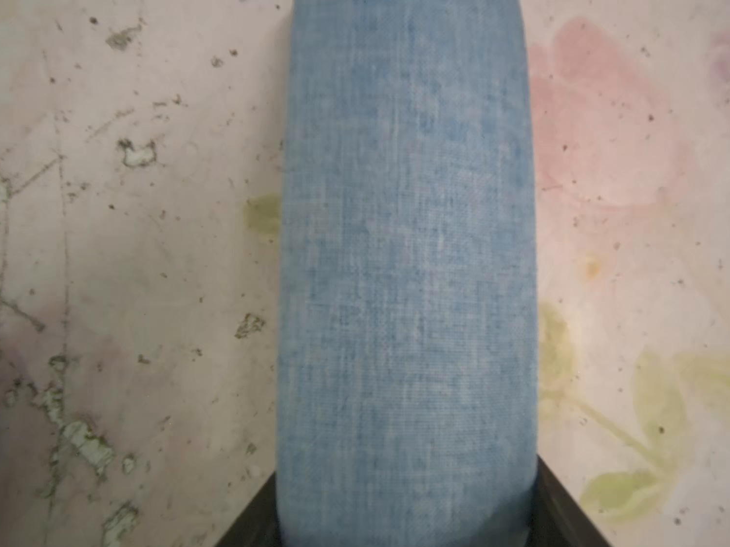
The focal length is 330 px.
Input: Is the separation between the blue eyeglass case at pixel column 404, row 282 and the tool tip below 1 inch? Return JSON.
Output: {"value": false}
